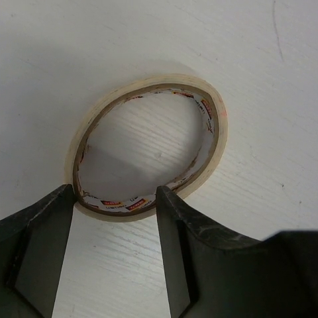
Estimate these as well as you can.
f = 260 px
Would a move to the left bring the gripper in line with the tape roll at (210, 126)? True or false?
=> false
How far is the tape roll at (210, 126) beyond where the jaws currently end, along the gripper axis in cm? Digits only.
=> 4.2
